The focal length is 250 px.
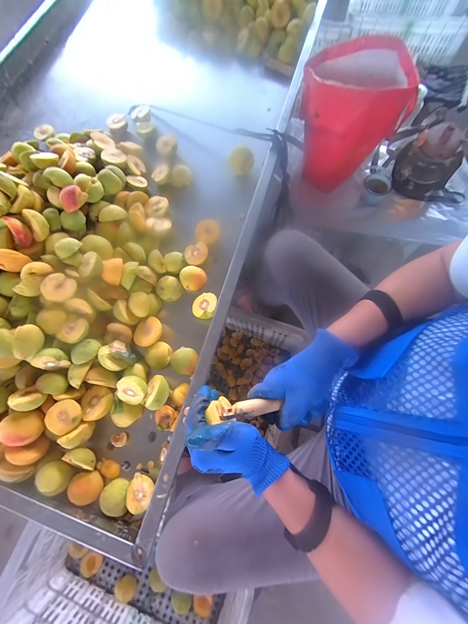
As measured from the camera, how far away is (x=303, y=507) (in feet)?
0.96

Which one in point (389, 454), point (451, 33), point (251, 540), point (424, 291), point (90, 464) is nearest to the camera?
point (389, 454)

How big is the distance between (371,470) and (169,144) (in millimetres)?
850

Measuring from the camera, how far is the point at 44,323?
483mm

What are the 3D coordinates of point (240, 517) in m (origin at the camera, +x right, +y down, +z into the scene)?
(0.011, 0.321, 0.389)

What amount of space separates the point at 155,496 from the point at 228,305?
0.37 m

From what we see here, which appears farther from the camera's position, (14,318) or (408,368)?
(14,318)

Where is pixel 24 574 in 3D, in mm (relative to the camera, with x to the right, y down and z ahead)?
(-493, 619, 585)

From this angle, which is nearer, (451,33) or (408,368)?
(408,368)

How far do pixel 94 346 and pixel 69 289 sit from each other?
0.416 feet

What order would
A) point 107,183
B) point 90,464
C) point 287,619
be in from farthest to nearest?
point 287,619 > point 107,183 > point 90,464

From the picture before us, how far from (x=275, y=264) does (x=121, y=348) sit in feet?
1.25

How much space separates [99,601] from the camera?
2.218 ft

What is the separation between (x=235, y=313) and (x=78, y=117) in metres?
0.81

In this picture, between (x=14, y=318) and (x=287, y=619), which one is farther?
(x=287, y=619)

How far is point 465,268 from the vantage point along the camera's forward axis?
28.8 cm

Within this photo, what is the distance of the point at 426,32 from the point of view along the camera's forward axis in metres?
1.08

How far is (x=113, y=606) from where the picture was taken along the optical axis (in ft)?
2.23

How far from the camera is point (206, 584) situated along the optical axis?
354 mm

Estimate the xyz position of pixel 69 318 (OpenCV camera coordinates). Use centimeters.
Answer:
(-33.6, 1.3, 50.7)

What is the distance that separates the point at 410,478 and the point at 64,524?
0.53m

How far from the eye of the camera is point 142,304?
0.53 metres

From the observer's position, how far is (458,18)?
1003mm
